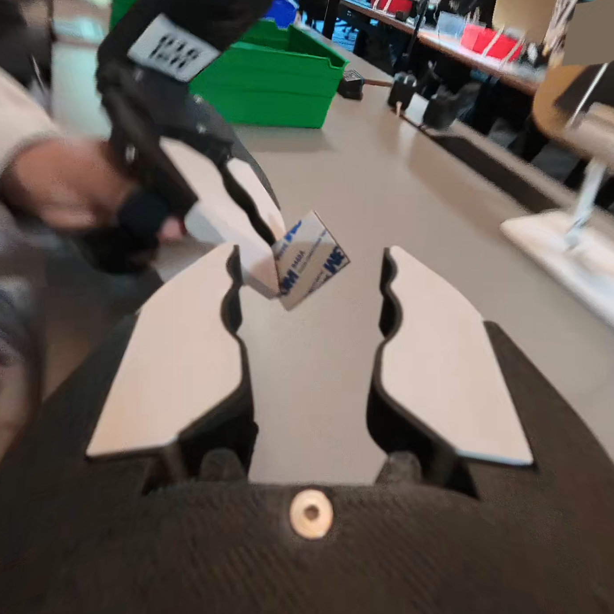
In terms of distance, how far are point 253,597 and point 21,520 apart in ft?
0.122

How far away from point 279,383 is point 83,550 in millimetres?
183

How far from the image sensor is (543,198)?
555 millimetres

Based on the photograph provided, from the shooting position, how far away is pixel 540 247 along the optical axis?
42.9cm

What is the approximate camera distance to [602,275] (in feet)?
1.326

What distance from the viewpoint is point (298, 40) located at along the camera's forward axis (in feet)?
1.836

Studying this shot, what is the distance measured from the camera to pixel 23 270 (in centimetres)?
39.7

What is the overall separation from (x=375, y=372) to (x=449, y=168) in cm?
57.1

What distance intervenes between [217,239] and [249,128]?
0.390 m

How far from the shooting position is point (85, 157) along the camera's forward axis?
191 mm

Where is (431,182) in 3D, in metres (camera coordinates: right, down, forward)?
(0.182, -0.185, 0.498)

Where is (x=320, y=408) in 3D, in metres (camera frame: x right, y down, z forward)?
(0.009, 0.061, 0.229)

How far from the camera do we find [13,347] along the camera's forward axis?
0.278 meters

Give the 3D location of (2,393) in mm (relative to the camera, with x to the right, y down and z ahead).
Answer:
(-201, 55, 249)

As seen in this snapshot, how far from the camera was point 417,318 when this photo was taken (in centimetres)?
9.3

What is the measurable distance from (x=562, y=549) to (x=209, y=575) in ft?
0.161

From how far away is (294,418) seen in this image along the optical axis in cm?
22.1
